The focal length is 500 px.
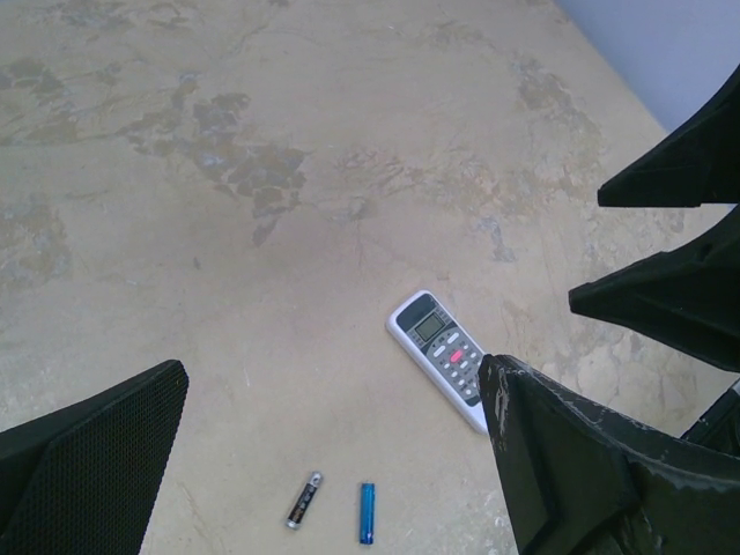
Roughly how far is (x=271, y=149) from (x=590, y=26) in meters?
0.56

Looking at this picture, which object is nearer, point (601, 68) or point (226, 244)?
point (226, 244)

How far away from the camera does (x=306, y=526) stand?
0.37 metres

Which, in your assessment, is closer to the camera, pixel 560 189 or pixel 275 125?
pixel 275 125

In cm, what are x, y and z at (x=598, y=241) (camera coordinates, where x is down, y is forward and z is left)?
(-4.1, 56.4, -25.9)

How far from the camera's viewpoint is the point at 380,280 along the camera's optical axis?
46.8cm

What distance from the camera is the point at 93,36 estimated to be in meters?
0.49

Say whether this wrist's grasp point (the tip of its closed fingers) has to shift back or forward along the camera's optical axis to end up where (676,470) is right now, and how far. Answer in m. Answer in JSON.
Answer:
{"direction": "back", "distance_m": 0.081}

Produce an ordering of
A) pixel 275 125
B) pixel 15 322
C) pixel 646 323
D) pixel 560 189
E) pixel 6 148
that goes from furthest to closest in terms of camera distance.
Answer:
pixel 560 189
pixel 275 125
pixel 6 148
pixel 15 322
pixel 646 323

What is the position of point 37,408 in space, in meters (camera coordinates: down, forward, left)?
(0.095, 0.352, 0.240)

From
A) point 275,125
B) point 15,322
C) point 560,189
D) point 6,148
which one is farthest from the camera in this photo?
point 560,189

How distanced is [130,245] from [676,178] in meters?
0.40

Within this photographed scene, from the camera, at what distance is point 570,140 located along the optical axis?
620 millimetres

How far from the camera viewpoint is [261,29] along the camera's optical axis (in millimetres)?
553

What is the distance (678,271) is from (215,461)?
326mm

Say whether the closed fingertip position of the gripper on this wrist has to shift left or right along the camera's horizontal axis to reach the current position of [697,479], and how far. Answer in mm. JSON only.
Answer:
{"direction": "right", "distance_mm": 49}

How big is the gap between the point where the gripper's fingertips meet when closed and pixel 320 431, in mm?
272

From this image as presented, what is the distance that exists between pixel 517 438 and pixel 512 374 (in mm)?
16

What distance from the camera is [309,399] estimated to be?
0.41 metres

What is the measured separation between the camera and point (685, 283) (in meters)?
0.22

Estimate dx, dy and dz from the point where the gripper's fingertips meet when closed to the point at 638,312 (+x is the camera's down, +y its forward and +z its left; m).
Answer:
(-0.008, 0.095, -0.141)

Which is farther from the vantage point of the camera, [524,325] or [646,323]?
[524,325]

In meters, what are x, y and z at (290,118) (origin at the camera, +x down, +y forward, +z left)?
(-0.164, 0.514, 0.082)

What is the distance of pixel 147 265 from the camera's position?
0.41 metres

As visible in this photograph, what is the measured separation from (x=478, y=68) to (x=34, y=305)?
1.791 feet

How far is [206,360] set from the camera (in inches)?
15.62

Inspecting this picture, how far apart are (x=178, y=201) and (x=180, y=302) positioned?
3.80 inches
